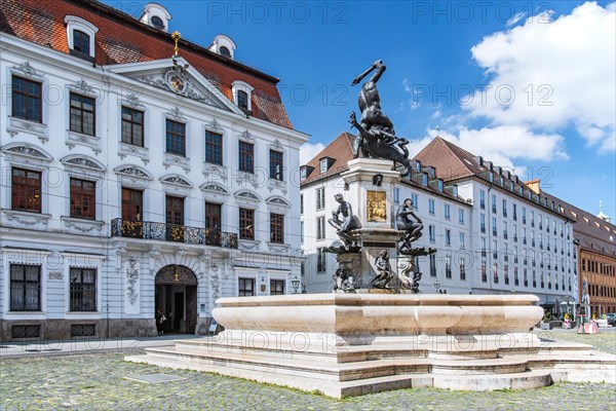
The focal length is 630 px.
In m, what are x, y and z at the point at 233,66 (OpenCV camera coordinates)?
(-4.32, -8.07, 36.62)

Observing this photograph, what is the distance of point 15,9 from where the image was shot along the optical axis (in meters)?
26.5

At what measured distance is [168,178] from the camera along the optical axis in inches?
1240

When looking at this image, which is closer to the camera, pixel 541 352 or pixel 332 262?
pixel 541 352

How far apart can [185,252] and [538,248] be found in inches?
2181

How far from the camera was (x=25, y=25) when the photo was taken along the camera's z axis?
26594 mm

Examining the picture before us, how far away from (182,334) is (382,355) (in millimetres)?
22256

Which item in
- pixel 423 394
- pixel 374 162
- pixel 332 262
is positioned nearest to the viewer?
pixel 423 394

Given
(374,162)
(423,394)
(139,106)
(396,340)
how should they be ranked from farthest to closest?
(139,106) > (374,162) > (396,340) > (423,394)

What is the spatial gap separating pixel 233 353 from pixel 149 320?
712 inches

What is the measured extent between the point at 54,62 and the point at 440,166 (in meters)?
44.4

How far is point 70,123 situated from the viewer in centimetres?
2777

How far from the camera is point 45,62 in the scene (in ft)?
88.0

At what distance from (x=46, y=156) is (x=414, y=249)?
1816 centimetres

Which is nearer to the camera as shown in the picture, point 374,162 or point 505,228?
point 374,162

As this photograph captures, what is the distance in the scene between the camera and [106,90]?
29188 millimetres

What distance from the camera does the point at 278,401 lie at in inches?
348

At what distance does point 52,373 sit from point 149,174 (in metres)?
18.4

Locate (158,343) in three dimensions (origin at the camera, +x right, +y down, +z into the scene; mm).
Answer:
(-5548, 5128, 23453)

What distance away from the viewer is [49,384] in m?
11.2

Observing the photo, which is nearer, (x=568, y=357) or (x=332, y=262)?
(x=568, y=357)

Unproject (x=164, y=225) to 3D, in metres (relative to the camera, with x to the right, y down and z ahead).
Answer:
(-6.93, 0.97, 30.58)

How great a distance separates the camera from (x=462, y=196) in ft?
205
